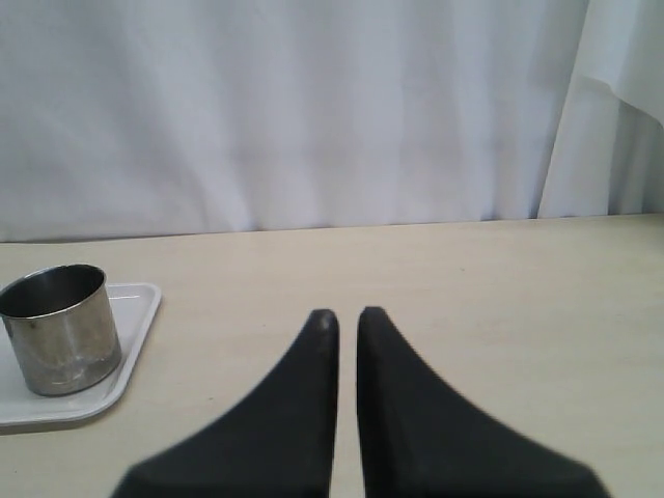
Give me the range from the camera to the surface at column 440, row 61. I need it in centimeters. The z-distance from the camera to the surface at column 440, row 61 is 63.7cm.
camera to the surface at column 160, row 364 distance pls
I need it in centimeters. The camera sees the surface at column 160, row 364 at a depth of 46.0cm.
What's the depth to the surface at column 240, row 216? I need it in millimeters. The surface at column 240, row 216 is at a depth of 711mm.
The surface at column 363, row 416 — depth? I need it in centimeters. The z-distance from the camera to the surface at column 363, row 416 is 10.3cm.
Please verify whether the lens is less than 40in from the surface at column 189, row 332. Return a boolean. true
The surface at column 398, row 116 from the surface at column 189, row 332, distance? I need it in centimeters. The estimated distance from the surface at column 189, row 332 to the surface at column 398, row 116 is 37.2cm.
